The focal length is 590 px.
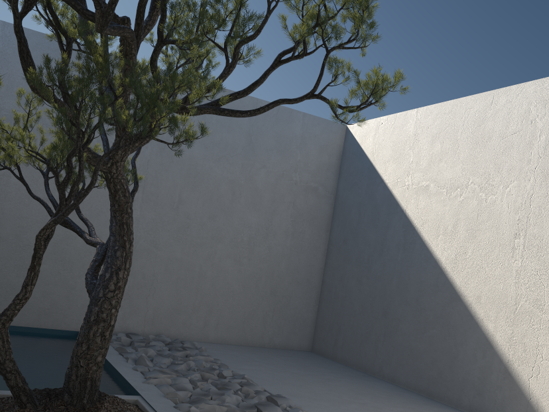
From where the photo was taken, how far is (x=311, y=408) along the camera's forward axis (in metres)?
4.02

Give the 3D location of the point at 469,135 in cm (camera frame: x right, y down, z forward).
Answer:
(175, -63, 535)

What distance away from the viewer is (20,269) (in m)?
5.46

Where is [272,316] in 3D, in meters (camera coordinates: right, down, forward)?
(-0.02, 1.27, 6.68)

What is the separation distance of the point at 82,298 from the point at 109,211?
0.90m

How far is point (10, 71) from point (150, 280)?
2.37m

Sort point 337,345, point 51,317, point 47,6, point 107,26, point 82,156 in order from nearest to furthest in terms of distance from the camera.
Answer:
point 107,26, point 82,156, point 47,6, point 51,317, point 337,345

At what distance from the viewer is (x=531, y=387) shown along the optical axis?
168 inches

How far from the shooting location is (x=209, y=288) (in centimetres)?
633

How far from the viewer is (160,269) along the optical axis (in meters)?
6.08

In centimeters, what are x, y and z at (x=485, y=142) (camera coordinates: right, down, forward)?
(183, -54, 517)

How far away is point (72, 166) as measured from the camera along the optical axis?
98.7 inches

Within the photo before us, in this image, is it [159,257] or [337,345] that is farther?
[337,345]

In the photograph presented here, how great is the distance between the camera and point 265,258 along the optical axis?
665 cm

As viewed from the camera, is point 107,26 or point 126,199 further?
point 126,199

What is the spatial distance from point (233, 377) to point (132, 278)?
189 centimetres

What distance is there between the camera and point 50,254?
558 cm

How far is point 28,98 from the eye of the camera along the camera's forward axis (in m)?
3.40

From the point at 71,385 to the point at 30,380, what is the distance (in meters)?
1.13

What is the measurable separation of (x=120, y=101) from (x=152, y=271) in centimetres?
369

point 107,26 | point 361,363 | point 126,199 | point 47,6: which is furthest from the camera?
point 361,363

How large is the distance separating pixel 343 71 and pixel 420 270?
3.40 meters

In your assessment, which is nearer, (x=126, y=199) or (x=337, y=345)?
(x=126, y=199)
